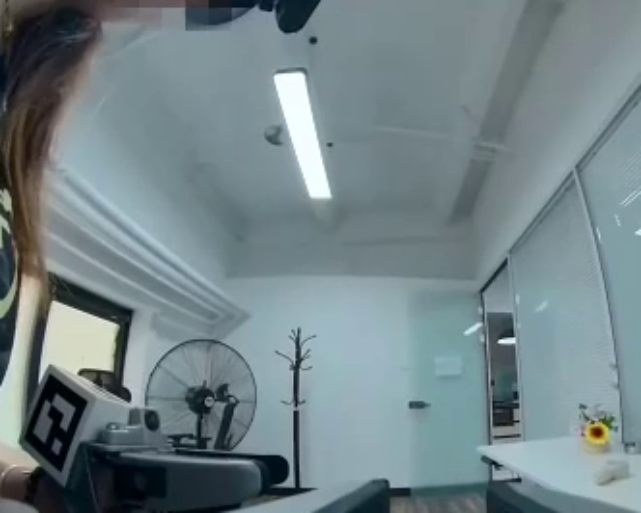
Find the distance between the thin coat stand at pixel (296, 404) and the camera. (in meters) Just the number.
=> 2.52
Find the distance between the black pedestal fan at pixel (197, 392) and the camera. (in meters) Just the number.
=> 1.79
Find the distance between the spot at (352, 184) and the camera. (in meters) Just the number.
=> 3.51
Find the distance between the spot at (555, 80) and the camera. (in meters) Just the number.
=> 1.57
Find the distance between the spot at (363, 317) and the camera. (in meters) Just the number.
=> 3.21
Find the distance between the spot at (277, 153) and the camera. (in meters) Just the number.
=> 3.18
